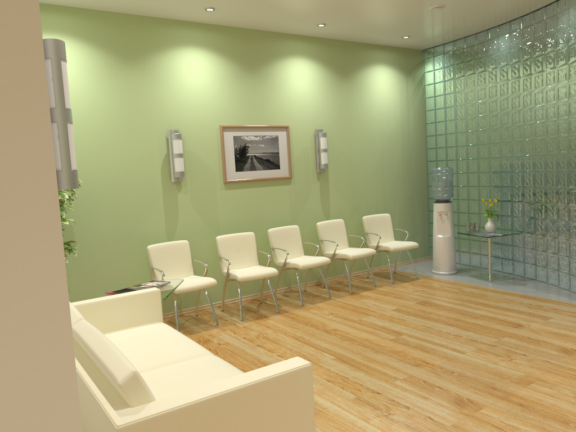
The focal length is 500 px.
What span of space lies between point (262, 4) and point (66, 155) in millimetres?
4200

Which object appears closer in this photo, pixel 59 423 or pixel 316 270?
pixel 59 423

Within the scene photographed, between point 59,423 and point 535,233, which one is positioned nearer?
point 59,423

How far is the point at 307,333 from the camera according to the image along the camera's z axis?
16.0ft

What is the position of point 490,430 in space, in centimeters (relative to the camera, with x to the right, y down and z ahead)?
(120, 128, 296)

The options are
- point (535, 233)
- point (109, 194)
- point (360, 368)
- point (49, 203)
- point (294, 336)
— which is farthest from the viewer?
point (535, 233)

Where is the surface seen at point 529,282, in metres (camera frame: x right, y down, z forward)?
(3.08, 0.84, 6.36)

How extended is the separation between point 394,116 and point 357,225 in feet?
5.86

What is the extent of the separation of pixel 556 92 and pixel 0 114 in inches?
242

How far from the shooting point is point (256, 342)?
470 centimetres

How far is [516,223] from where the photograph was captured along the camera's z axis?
21.9 feet

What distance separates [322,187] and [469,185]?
7.41 feet

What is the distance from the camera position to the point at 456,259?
772 centimetres

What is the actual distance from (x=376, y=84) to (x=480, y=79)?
1445 mm

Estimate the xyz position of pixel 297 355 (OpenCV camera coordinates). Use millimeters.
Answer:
(86, 1209, 4334)

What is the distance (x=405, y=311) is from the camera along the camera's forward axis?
540cm

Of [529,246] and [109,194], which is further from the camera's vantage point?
[529,246]

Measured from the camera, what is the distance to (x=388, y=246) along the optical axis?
6.67 meters

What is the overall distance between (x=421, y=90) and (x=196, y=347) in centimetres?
611

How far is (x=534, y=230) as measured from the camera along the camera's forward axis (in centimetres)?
637

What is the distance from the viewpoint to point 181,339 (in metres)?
3.36

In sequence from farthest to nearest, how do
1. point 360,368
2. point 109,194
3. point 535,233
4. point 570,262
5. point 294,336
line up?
1. point 535,233
2. point 570,262
3. point 109,194
4. point 294,336
5. point 360,368

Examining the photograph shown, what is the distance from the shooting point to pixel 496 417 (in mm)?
3114
